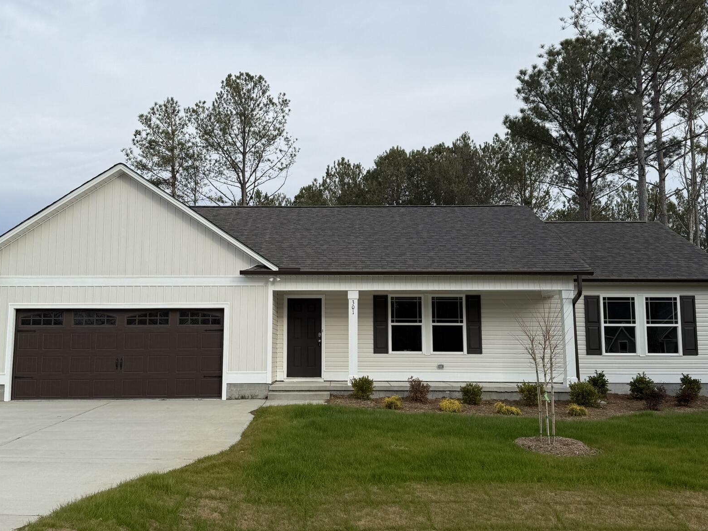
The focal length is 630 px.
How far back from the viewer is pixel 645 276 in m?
16.3

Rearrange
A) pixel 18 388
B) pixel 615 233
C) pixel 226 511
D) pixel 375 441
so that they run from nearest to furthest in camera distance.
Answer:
pixel 226 511 < pixel 375 441 < pixel 18 388 < pixel 615 233

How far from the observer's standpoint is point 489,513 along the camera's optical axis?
728 cm

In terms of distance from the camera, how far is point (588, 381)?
15.3 metres

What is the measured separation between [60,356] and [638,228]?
54.6 ft

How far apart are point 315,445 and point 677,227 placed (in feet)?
90.4

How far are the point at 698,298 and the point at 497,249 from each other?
5.29 meters

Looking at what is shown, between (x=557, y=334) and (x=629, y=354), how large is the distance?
83.8 inches

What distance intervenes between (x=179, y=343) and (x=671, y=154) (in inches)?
817

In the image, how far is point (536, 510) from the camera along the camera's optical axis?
24.2ft

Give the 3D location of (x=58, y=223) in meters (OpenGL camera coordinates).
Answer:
(-7.05, 1.00, -14.87)

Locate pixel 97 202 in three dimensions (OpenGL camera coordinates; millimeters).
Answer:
(-6154, 1501, -14982)

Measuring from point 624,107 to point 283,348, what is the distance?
1774 centimetres

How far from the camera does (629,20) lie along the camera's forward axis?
2397 centimetres

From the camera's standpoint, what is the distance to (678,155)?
25.7m

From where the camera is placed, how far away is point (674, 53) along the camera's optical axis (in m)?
23.4

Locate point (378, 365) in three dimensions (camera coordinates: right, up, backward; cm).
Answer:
(60, -250, -1588)

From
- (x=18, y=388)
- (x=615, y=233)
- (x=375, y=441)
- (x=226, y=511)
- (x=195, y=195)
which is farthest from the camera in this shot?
(x=195, y=195)

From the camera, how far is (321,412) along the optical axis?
11.5 meters

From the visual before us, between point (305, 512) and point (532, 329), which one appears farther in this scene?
point (532, 329)

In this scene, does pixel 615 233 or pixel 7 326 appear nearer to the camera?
pixel 7 326

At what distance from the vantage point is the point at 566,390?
1472 cm

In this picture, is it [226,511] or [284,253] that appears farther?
[284,253]
